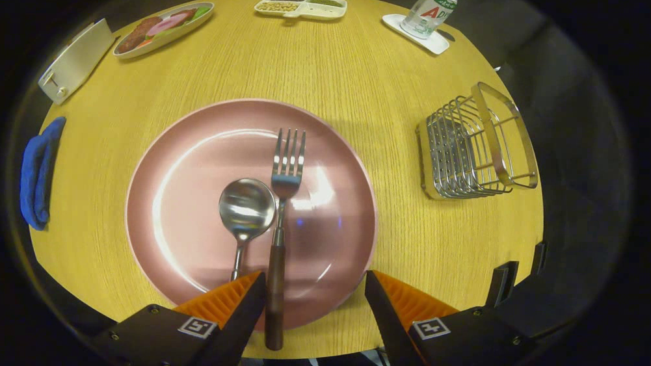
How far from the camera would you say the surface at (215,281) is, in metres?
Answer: 0.134 m
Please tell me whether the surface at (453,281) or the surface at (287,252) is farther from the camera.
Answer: The surface at (453,281)
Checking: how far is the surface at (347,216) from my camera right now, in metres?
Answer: 0.164 m
